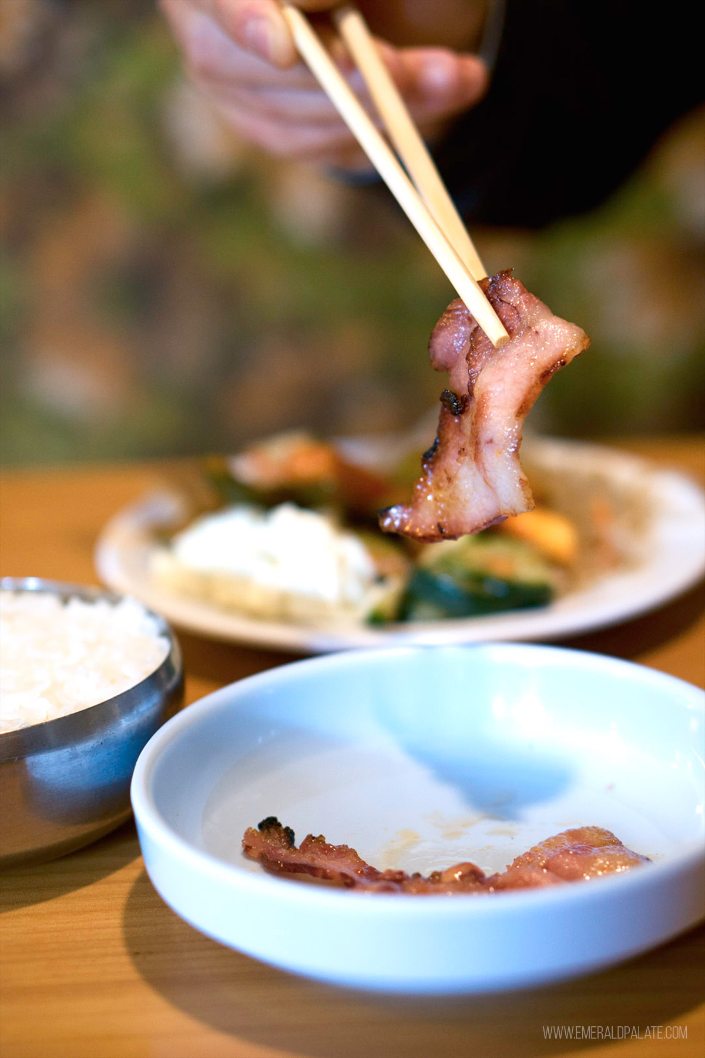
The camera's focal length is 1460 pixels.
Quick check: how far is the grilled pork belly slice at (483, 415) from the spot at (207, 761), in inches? 4.6 in.
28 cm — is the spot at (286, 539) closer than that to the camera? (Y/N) N.
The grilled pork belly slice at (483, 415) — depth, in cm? 38.3 cm.
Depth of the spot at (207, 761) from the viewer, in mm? 391 mm.
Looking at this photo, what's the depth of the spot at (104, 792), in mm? 383 mm.
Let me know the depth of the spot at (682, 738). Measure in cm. 39.1 cm.
